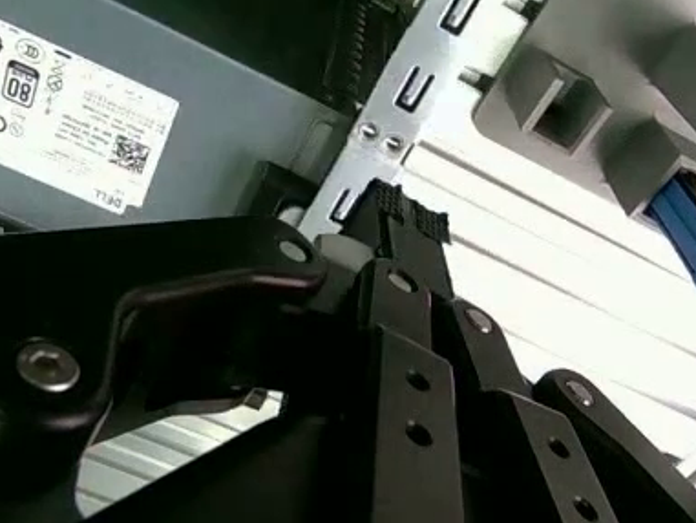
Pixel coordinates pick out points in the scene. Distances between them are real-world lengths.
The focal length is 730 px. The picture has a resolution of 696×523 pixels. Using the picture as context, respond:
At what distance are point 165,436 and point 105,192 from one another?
1.021 feet

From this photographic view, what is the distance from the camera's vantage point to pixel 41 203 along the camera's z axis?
219 mm

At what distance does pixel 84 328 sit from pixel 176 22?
13.8 centimetres

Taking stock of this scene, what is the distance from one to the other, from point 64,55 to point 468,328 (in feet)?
0.457

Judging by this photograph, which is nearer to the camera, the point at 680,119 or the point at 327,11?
the point at 327,11

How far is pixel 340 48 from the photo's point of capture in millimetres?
246

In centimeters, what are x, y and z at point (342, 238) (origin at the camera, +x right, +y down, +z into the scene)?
(-0.1, -0.4, 13.7)

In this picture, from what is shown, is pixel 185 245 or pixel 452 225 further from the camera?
pixel 452 225

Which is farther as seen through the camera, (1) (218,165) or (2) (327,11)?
(2) (327,11)

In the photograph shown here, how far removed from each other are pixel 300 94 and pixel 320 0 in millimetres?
105

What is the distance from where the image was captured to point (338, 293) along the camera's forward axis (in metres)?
0.117

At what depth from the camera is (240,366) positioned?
0.355 feet

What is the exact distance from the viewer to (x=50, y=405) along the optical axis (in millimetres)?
68

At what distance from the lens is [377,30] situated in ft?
0.933

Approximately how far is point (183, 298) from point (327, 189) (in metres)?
0.106

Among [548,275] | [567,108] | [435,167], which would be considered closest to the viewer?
[567,108]

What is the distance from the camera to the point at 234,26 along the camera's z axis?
21.5cm

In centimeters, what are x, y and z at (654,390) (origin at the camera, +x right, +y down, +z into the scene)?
(19.4, 8.1, 45.4)

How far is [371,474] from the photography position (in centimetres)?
7.3

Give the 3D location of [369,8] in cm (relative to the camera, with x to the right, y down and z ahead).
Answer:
(0.9, -10.8, 31.0)

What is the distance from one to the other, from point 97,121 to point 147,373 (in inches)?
5.08

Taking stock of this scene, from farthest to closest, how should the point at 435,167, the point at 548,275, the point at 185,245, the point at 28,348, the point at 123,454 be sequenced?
the point at 123,454, the point at 548,275, the point at 435,167, the point at 185,245, the point at 28,348

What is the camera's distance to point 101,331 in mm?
79
